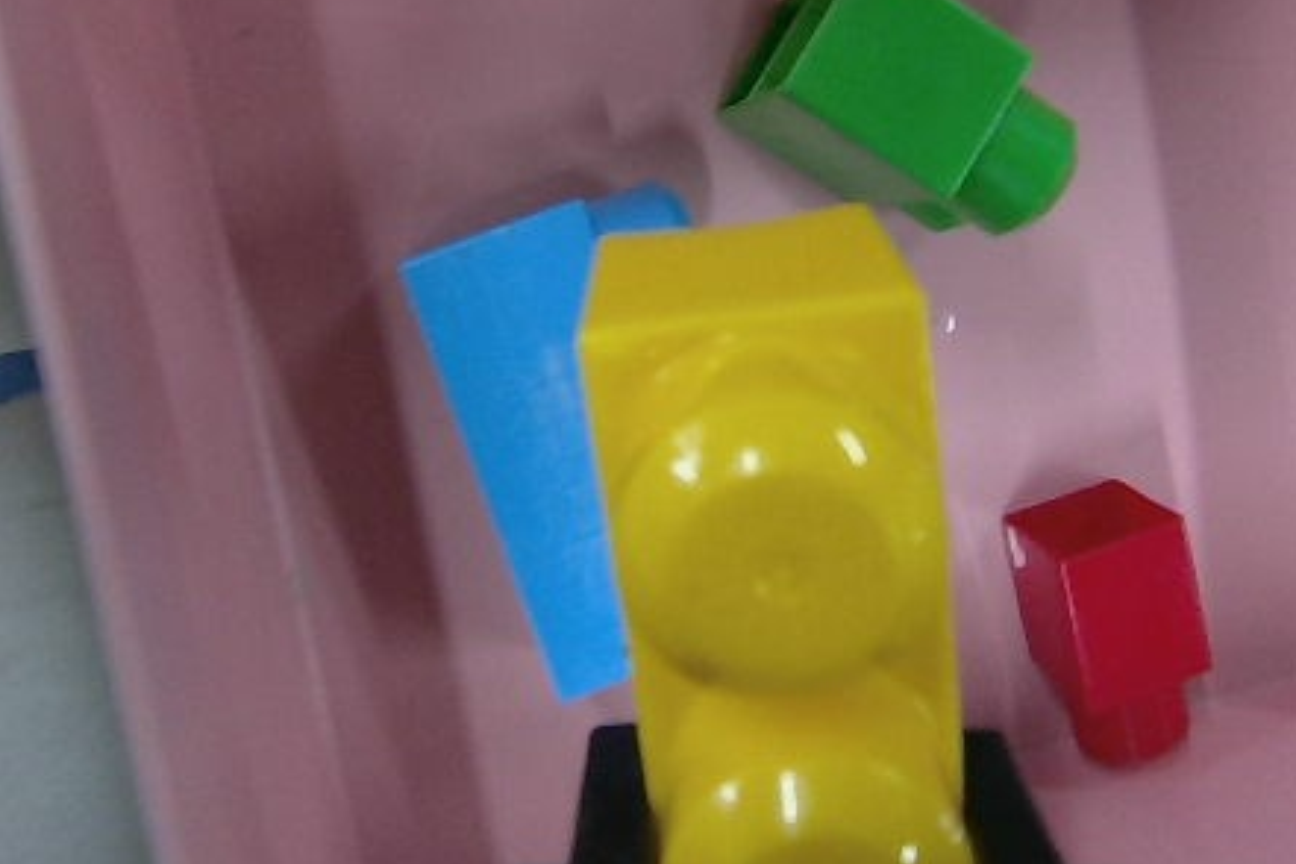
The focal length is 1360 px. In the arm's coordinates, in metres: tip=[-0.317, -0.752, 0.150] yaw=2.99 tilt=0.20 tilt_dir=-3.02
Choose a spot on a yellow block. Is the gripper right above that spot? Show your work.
Yellow block: at (756, 357)
Spot straight below the gripper: (815, 799)
Error right in the picture ≈ -0.010 m
Error up in the picture ≈ 0.054 m
Picture right, in the arm's axes = (cos(yaw), sin(yaw)) = (cos(2.99), sin(2.99)) = (-0.989, 0.151)
Picture up, in the arm's axes = (-sin(yaw), cos(yaw)) = (-0.151, -0.989)
Move = error right × picture right + error up × picture up = -0.010 × (-0.989, 0.151) + 0.054 × (-0.151, -0.989) = (0.002, -0.055) m
New position = tip + move = (-0.317, -0.752) + (0.002, -0.055) = (-0.315, -0.807) m
Length of the move = √(0.002² + (-0.055)²) = 0.055 m
Lined up (within 0.02 m)? 0.055 ≥ 0.02, so no
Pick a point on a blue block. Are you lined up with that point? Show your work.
Blue block: at (498, 298)
Spot straight below the gripper: (815, 799)
Error right in the picture ≈ -0.032 m
Error up in the picture ≈ 0.055 m
Picture right, in the arm's axes = (cos(yaw), sin(yaw)) = (cos(2.99), sin(2.99)) = (-0.989, 0.151)
Picture up, in the arm's axes = (-sin(yaw), cos(yaw)) = (-0.151, -0.989)
Move = error right × picture right + error up × picture up = -0.032 × (-0.989, 0.151) + 0.055 × (-0.151, -0.989) = (0.023, -0.059) m
New position = tip + move = (-0.317, -0.752) + (0.023, -0.059) = (-0.294, -0.811) m
Length of the move = √(0.023² + (-0.059)²) = 0.063 m
Lined up (within 0.02 m)? 0.063 ≥ 0.02, so no
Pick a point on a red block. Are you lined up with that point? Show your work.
Red block: at (1103, 556)
Spot straight below the gripper: (815, 799)
Error right in the picture ≈ 0.099 m
Error up in the picture ≈ -0.007 m, ignoring height (the point only appears above the landing spot because of the viewpoint)
Picture right, in the arm's axes = (cos(yaw), sin(yaw)) = (cos(2.99), sin(2.99)) = (-0.989, 0.151)
Picture up, in the arm's axes = (-sin(yaw), cos(yaw)) = (-0.151, -0.989)
Move = error right × picture right + error up × picture up = 0.099 × (-0.989, 0.151) + (-0.007) × (-0.151, -0.989) = (-0.097, 0.022) m
New position = tip + move = (-0.317, -0.752) + (-0.097, 0.022) = (-0.414, -0.730) m
Length of the move = √((-0.097)² + 0.022²) = 0.099 m
Lined up (within 0.02 m)? 0.099 ≥ 0.02, so no
